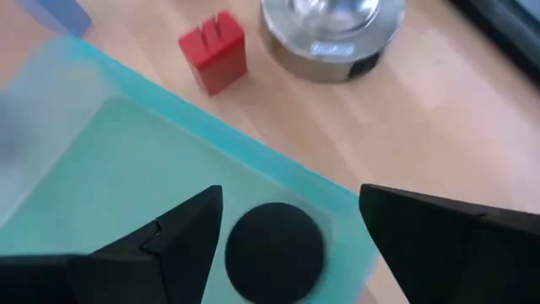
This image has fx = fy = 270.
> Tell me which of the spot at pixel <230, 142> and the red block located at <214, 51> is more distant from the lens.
the spot at pixel <230, 142>
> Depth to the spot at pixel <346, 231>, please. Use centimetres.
22.6 centimetres
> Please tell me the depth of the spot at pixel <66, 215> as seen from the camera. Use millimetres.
224 millimetres
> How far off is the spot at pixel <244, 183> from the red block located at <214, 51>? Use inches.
4.3 inches
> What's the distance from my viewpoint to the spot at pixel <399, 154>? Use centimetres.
24.3 centimetres
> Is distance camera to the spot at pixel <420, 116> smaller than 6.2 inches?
no
